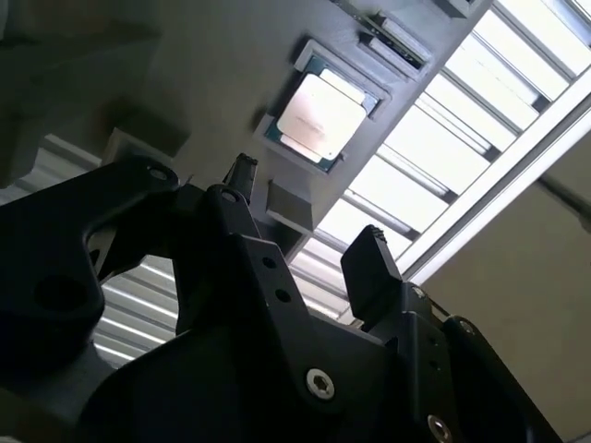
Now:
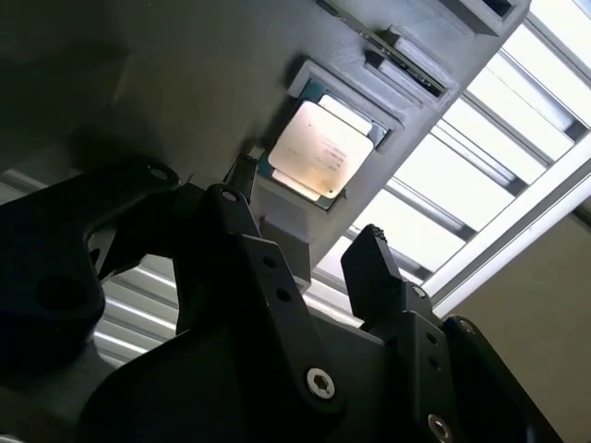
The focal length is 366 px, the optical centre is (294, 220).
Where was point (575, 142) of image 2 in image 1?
[540, 114]
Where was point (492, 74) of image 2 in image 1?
[467, 53]
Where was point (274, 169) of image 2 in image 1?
[282, 134]
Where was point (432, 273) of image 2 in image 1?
[420, 234]
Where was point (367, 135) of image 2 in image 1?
[360, 104]
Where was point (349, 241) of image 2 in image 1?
[346, 203]
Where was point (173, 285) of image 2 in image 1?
hidden
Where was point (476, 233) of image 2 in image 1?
[457, 196]
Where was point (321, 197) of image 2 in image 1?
[322, 159]
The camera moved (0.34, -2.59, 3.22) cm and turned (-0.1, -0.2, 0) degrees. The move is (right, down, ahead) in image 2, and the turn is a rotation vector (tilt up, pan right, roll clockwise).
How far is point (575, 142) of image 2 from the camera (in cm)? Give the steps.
Match in image 1: (540, 114)
Lens distortion: small
With the camera's turn undone = (540, 114) rotated by (0.1, 0.2, 0) degrees = (542, 113)
Disparity in x = 542 - 575 = -33 px
Pixels from centre = 542 - 294 = 248 px
Depth = (focal length * move right - pixels from centre * move ahead) / disparity = (366 * 0.34 - 248 * 3.22) / (-33) = (124.44 - 798.56) / (-33) = -674.12 / (-33) = 20.4 cm
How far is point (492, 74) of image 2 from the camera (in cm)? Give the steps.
Match in image 1: (467, 53)
Lens distortion: small
With the camera's turn undone = (467, 53) rotated by (0.1, 0.2, 0) degrees = (469, 52)
Disparity in x = 469 - 492 = -23 px
Pixels from centre = 469 - 294 = 175 px
Depth = (focal length * move right - pixels from centre * move ahead) / disparity = (366 * 0.34 - 175 * 3.22) / (-23) = (124.44 - 563.5) / (-23) = -439.06 / (-23) = 19.1 cm
